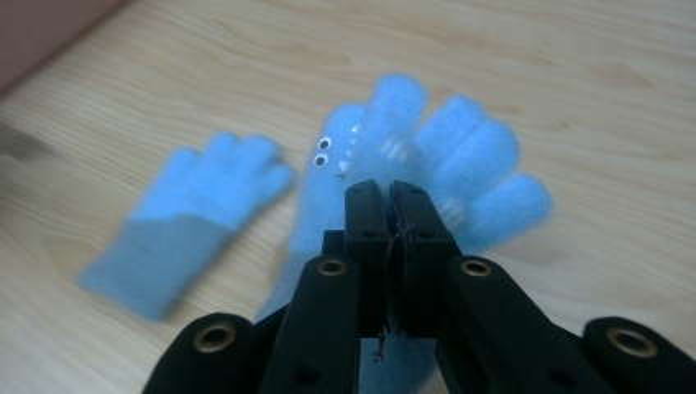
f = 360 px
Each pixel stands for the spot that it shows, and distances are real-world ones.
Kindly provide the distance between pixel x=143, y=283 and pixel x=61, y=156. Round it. 0.14 m.
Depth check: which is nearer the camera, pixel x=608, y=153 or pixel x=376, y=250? Pixel x=376, y=250.
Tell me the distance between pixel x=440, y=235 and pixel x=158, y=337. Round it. 0.18 m.
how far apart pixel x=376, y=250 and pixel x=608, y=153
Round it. 0.23 m.
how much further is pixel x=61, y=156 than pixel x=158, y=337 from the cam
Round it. 0.07 m.
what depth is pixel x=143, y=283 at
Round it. 0.19 m.
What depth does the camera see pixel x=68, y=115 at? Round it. 0.28 m.
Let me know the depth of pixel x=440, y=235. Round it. 0.08 m.
